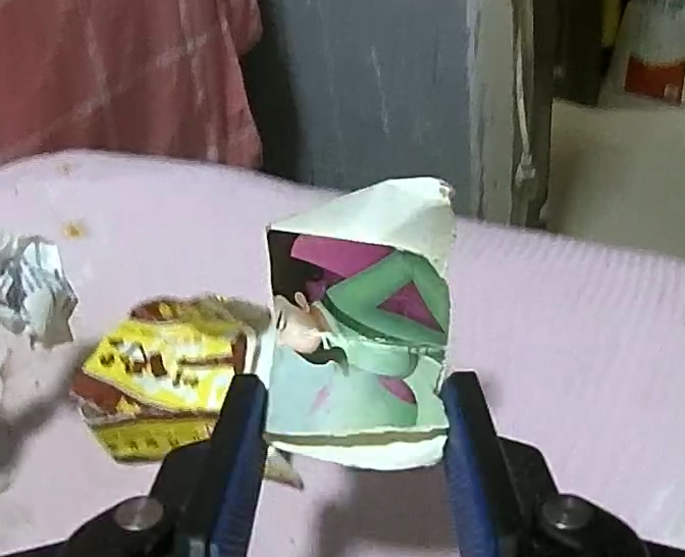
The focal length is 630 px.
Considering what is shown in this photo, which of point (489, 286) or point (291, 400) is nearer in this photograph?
point (291, 400)

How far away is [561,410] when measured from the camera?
0.170m

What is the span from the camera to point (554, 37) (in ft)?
2.192

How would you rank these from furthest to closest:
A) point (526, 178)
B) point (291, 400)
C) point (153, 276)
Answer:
point (526, 178)
point (153, 276)
point (291, 400)

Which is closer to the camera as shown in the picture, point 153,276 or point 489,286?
point 489,286

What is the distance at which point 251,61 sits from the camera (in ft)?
2.261

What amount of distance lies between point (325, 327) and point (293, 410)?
0.84 inches

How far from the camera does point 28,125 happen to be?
400 mm

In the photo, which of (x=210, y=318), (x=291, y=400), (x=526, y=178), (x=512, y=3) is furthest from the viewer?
(x=526, y=178)

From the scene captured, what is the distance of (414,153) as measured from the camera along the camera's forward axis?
0.680m

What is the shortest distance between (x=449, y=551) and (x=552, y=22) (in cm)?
66.0

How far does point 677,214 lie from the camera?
993mm

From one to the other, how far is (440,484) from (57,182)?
0.830 ft

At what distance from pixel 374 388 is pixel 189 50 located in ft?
1.535

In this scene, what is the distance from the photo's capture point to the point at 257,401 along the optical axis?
4.44 inches

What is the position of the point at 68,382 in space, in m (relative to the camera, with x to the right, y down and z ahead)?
(-0.101, 0.039, 0.214)

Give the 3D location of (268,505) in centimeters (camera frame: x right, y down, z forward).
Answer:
(-2.0, 6.2, 16.4)

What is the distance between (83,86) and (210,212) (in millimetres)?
231

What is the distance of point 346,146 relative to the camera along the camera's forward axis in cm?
71.4

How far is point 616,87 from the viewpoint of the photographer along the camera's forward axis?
1340 millimetres

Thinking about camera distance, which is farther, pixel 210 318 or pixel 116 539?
pixel 210 318

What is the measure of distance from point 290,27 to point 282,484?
1.882 ft

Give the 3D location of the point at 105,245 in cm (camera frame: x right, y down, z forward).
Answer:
(-10.6, -1.4, 26.7)
